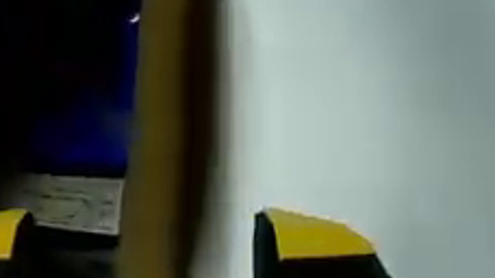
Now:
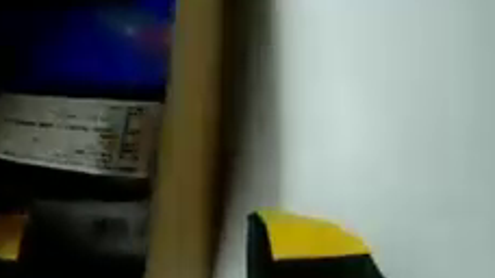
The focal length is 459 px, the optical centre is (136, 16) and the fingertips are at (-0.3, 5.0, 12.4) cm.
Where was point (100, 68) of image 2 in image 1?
[87, 150]
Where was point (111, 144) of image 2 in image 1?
[94, 209]
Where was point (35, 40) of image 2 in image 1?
[37, 129]
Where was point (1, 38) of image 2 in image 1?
[10, 128]
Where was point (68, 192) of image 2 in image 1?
[63, 244]
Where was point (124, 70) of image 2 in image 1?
[106, 152]
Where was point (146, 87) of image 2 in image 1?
[120, 165]
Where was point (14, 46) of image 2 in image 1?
[20, 135]
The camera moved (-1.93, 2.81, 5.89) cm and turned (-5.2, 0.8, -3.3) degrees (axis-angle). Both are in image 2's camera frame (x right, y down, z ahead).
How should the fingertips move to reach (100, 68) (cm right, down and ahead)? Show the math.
In image 1: (87, 150)
Lens distortion: too large to triangulate
Estimated depth: about 18.3 cm
Right of the camera = (x - centre x) * depth / focal length = (100 - 136) * 18.3 / 459 = -1.4 cm
Down from the camera = (y - centre y) * depth / focal length = (68 - 16) * 18.3 / 459 = 2.1 cm
Offset = (right, down, depth) - fingertips = (-1.4, 2.1, 18.3) - (-0.3, 5.0, 12.4) = (-1.1, -2.9, 5.9) cm
Between the fingers? no
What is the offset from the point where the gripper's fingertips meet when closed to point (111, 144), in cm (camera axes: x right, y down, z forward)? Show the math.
In image 1: (94, 209)
Lens distortion: too large to triangulate
Estimated depth: about 15.6 cm
Right of the camera: about -0.9 cm
Down from the camera: about 4.5 cm
Offset = (right, down, depth) - fingertips = (-0.9, 4.5, 15.6) - (-0.3, 5.0, 12.4) = (-0.6, -0.5, 3.2) cm
Between the fingers? no
